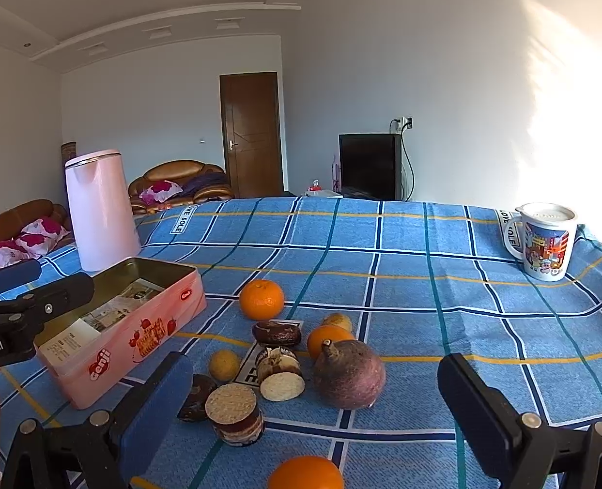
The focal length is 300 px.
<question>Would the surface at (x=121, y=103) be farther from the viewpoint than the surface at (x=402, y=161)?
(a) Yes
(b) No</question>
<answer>a</answer>
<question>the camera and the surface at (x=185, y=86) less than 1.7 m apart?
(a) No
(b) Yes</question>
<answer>a</answer>
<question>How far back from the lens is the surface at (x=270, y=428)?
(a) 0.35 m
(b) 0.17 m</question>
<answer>b</answer>
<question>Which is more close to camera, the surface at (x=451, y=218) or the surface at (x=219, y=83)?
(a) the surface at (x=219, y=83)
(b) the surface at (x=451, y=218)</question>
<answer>b</answer>
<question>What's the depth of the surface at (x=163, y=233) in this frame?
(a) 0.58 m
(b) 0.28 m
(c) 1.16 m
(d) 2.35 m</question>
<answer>a</answer>
